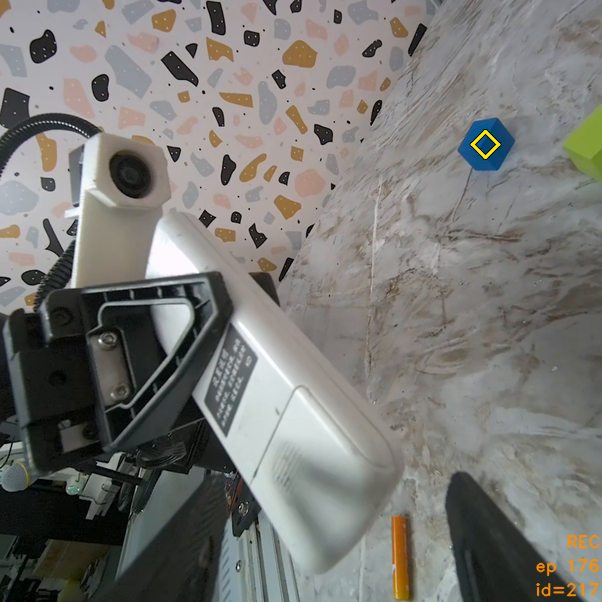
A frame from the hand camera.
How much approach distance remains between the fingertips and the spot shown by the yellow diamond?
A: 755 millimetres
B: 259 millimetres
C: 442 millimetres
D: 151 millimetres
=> B
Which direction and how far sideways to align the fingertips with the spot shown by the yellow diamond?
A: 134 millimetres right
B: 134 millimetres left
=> A
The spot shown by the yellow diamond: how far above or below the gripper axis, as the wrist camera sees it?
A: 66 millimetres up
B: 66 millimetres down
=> A
